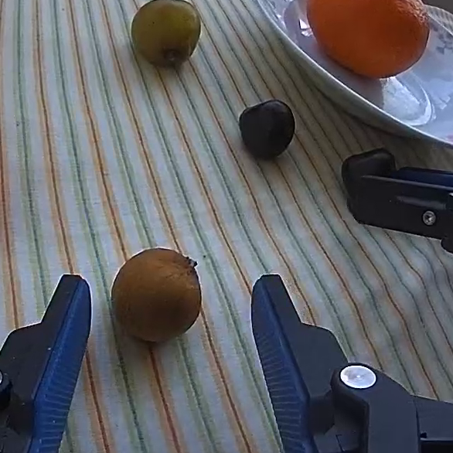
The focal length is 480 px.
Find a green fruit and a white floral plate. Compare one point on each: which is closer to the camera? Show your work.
Green fruit: at (165, 29), depth ≈ 21.2 cm
White floral plate: at (444, 100), depth ≈ 26.5 cm
Compare the depths: 21.2 < 26.5
Closer: green fruit
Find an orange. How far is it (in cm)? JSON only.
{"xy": [367, 19], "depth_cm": 22.5}
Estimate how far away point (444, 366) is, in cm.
14.5
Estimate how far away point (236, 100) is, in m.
0.223
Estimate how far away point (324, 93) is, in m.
0.240
